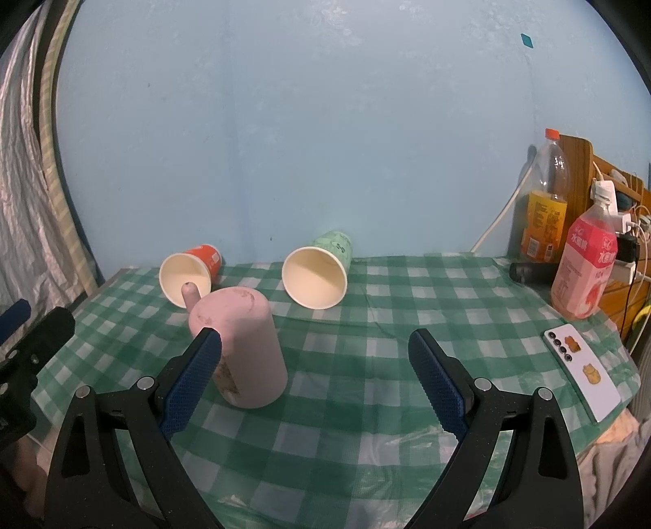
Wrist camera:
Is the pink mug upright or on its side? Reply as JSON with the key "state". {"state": "on its side"}
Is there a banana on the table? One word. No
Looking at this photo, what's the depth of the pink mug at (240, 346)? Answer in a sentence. The distance between the lens and the pink mug at (240, 346) is 16.7 cm.
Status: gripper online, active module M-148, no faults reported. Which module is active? The active module is M-148.
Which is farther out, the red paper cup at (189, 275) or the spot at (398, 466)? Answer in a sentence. Seen from the camera, of the red paper cup at (189, 275) and the spot at (398, 466) the further one is the red paper cup at (189, 275).
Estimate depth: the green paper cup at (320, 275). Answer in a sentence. In camera coordinates, the green paper cup at (320, 275) has a depth of 37.6 cm.
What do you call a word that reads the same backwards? A palindrome
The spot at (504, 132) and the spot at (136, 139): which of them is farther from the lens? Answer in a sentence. Of the two, the spot at (504, 132) and the spot at (136, 139), the farther is the spot at (136, 139).
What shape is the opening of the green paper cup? Round
